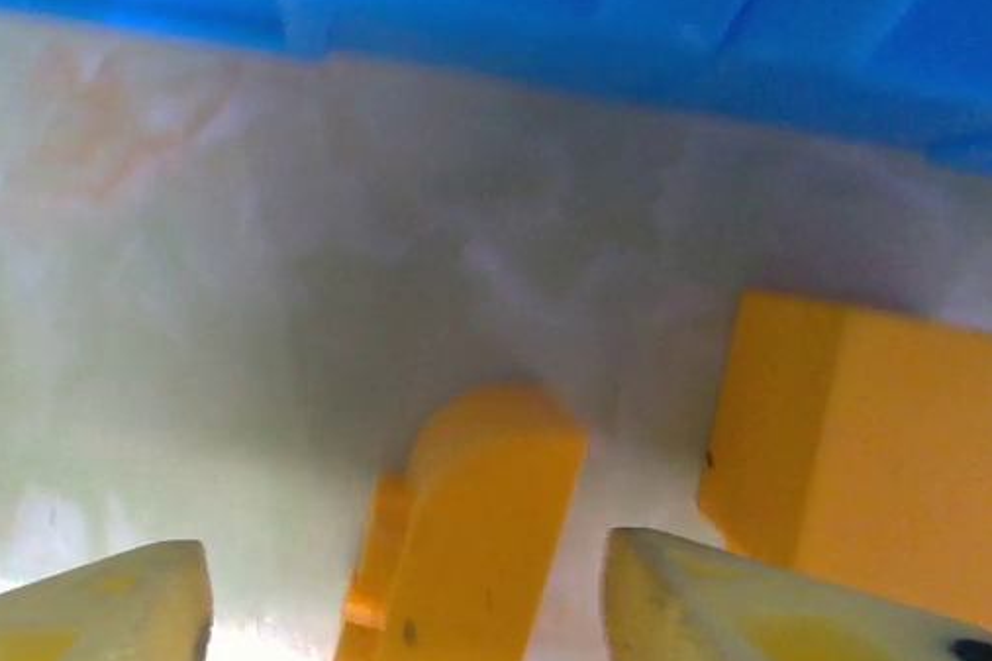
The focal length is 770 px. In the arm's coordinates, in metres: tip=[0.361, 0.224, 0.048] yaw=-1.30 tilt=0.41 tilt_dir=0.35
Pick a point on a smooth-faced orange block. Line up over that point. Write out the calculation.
Smooth-faced orange block: pixel (446, 593)
Where the gripper would land: (407, 554)
Gap right in the image ≈ 0.005 m
Gap up in the image ≈ -0.005 m
Image right, in the arm's axes = (cos(yaw), sin(yaw)) = (cos(-1.30), sin(-1.30)) = (0.267, -0.964)
Image up, in the arm's axes = (-sin(yaw), cos(yaw)) = (0.964, 0.267)
Move = gap right × image right + gap up × image up = 0.005 × (0.267, -0.964) + (-0.005) × (0.964, 0.267) = (-0.003, -0.006) m
Goal = tip + move = (0.361, 0.224) + (-0.003, -0.006) = (0.358, 0.218) m
Length of the move = √((-0.003)² + (-0.006)²) = 0.007 m
Lined up to begin with (within 0.02 m)? 0.007 < 0.02, so yes
